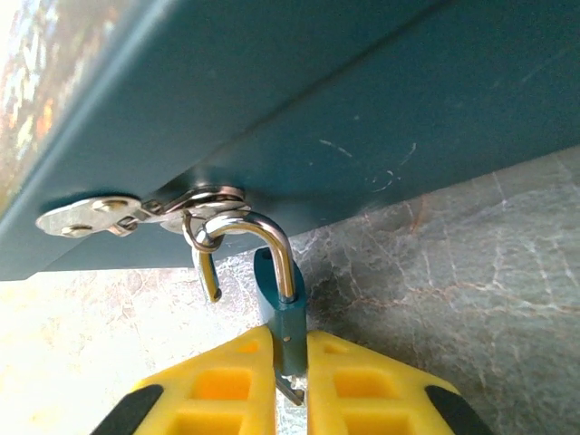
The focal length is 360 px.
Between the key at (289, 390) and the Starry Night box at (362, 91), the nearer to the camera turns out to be the Starry Night box.
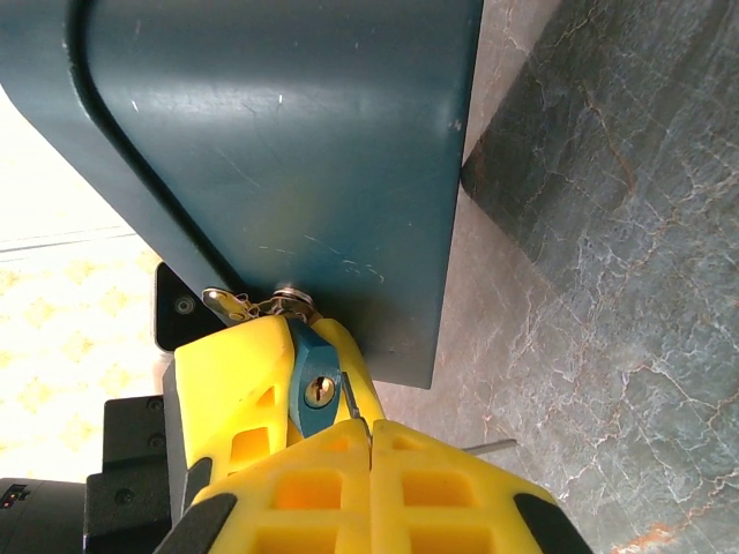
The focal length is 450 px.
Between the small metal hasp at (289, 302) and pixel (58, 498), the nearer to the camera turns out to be the small metal hasp at (289, 302).
